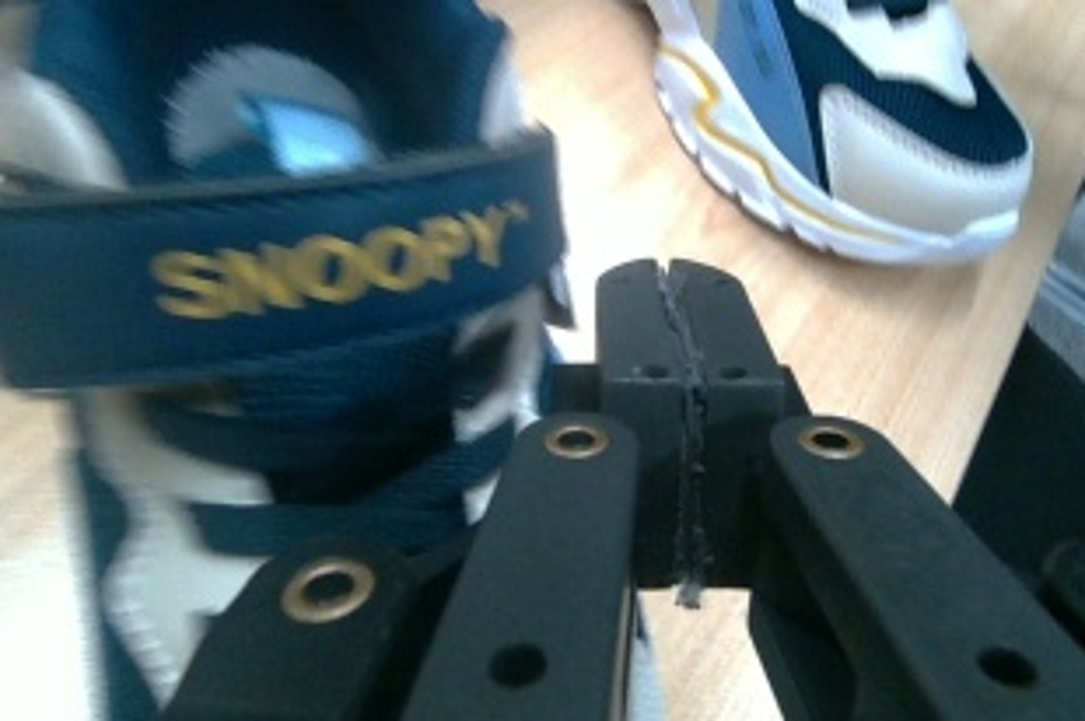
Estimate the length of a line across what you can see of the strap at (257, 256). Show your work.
Real size ≈ 1.9 cm
Edges: (249, 181), (269, 358)
Size in pixels = √((269 - 249)² + (358 - 181)²) = 178 px
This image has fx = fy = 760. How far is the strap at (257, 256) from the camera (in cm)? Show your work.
Depth = focal length · real size / size in pixels = 760 · 1.9 / 178 = 8.1 cm
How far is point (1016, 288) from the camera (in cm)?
26.1
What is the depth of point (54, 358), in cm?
7.9
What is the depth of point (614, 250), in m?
0.219
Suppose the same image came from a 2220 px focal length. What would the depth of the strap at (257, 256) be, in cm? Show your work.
Depth = focal length · real size / size in pixels = 2220 · 1.9 / 178 = 23.7 cm
